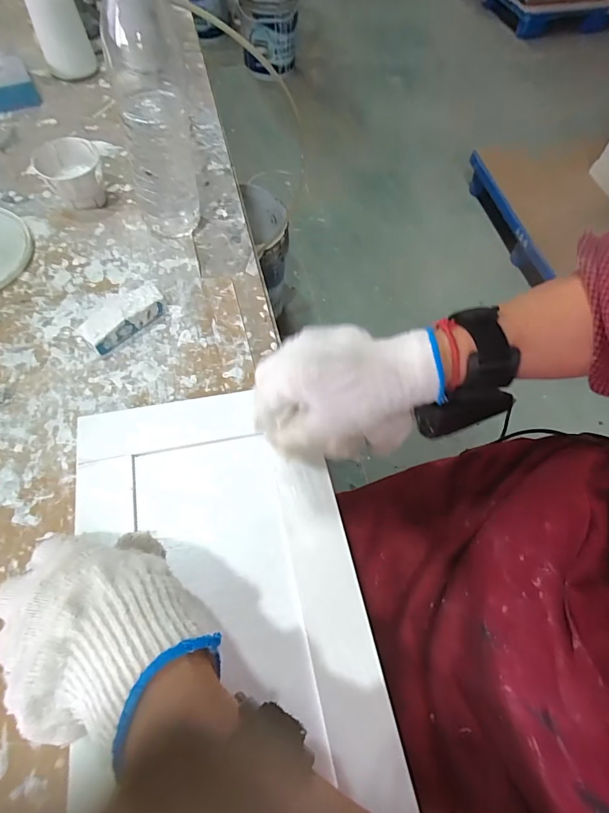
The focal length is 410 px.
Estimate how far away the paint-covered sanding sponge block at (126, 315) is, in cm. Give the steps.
Opposite edges: (86, 341), (159, 291)
Actual span ≈ 7.9 cm
Span in pixels = √((159 − 86)² + (341 − 291)²) = 88 px
Distance = focal length × actual span ÷ span in pixels = 410 × 7.9 ÷ 88 = 36.8 cm
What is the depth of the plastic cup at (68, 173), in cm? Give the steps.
Opposite edges: (33, 167), (102, 167)
Actual span ≈ 7.2 cm
Span in pixels = 102 − 33 = 69 px
Distance = focal length × actual span ÷ span in pixels = 410 × 7.2 ÷ 69 = 42.8 cm
